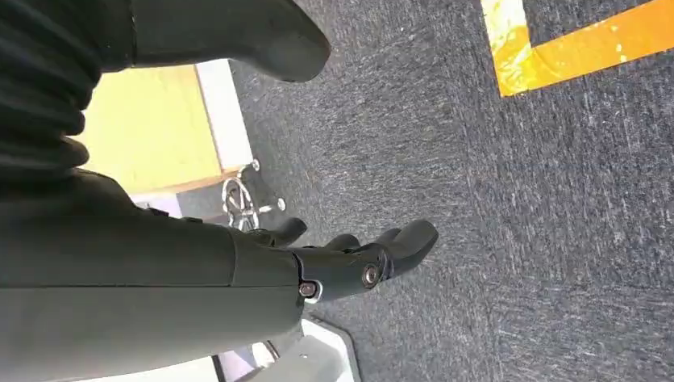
Q: How far into the scene is the surface at [333, 312], counting from the camera? In meters, please.
A: 1.149
Q: I'd like to know which is nearer the camera: the surface at [264, 182] or the surface at [561, 223].
A: surface at [561, 223]
Q: Has the surface at [658, 131] got more than 0.3 metres of space between it and the camera?
A: Yes
Q: Need depth of the surface at [386, 297] from the camera. In meters, please.
A: 0.929
Q: distance camera the surface at [130, 144]
In meters, please.
A: 1.219
Q: At what distance from the camera does the surface at [464, 49] appear? In meters, please.
A: 0.597
